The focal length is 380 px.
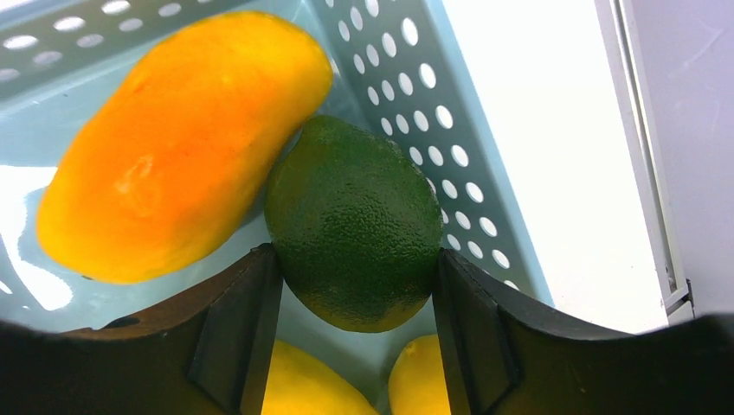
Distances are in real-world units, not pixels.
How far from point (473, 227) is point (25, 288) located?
0.612ft

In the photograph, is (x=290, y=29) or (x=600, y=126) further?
(x=600, y=126)

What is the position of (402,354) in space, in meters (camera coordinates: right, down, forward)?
(0.020, 0.077, 0.194)

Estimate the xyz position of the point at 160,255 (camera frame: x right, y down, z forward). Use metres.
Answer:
(-0.067, 0.016, 0.123)

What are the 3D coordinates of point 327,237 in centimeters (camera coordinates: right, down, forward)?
(-1.2, 1.0, 11.9)

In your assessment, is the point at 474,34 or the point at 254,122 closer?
the point at 254,122

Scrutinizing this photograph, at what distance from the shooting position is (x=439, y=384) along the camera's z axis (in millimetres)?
175

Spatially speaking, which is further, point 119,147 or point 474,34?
point 474,34

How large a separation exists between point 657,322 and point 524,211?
0.17 metres

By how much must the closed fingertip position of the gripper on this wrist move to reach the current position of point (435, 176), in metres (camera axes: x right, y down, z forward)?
(0.033, -0.031, 0.009)

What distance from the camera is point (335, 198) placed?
4.66 inches

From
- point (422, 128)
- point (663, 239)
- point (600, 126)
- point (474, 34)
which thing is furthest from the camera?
point (663, 239)

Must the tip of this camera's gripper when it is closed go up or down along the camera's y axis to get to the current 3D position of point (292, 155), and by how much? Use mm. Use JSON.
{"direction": "up", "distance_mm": 36}

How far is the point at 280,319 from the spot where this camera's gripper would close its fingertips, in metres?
0.07

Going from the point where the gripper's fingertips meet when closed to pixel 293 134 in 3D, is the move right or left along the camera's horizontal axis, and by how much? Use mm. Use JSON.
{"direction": "left", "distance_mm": 23}

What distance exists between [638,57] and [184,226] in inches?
12.63

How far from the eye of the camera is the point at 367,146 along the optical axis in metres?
0.13

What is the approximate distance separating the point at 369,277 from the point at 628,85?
27.0 centimetres

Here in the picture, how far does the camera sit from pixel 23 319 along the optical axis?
15.5 centimetres

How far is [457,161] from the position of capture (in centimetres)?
13.8

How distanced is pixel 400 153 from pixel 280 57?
52 mm

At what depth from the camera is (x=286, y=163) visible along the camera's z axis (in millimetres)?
130

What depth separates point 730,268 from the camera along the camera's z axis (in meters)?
0.30

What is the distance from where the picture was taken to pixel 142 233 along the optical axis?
0.12 m

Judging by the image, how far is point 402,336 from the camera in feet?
0.70

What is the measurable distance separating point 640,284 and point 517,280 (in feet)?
0.66

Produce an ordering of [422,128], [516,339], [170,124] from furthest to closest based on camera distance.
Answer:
[422,128]
[170,124]
[516,339]
